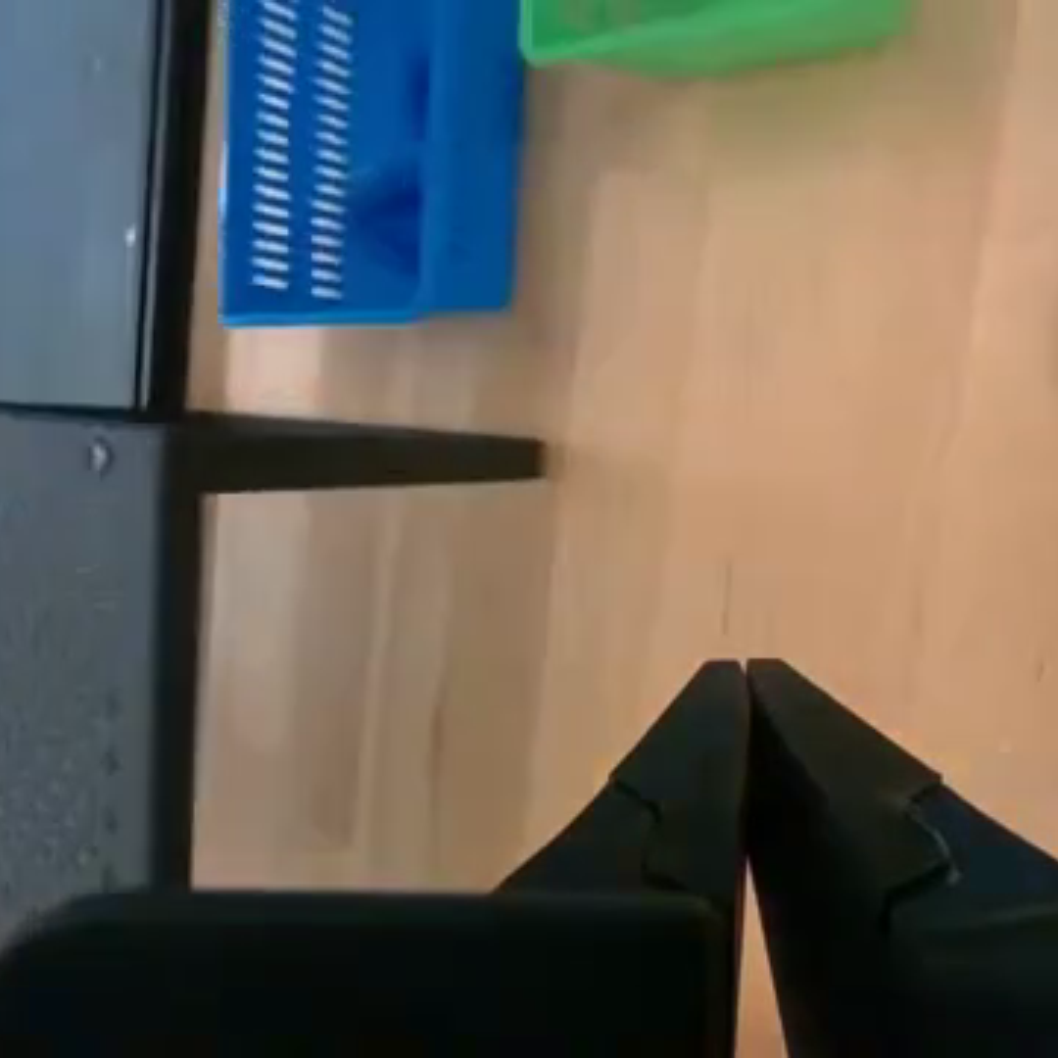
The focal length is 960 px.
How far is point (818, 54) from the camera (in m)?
0.296
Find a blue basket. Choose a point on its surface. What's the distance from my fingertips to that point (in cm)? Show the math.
Where the fingertips would meet: at (737, 704), depth ≈ 11.0 cm
Blue basket: at (377, 83), depth ≈ 39.1 cm
Ahead = object depth - fingertip depth = 39.1 - 11.0 = 28.1 cm
Right of the fingertips ≈ -12.2 cm
Down from the fingertips ≈ -20.7 cm
Straight-line distance = √(ahead² + right² + down²) = √(28.1² + (-12.2)² + (-20.7)²) = 37.0 cm
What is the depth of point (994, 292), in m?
0.273
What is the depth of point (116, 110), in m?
1.942
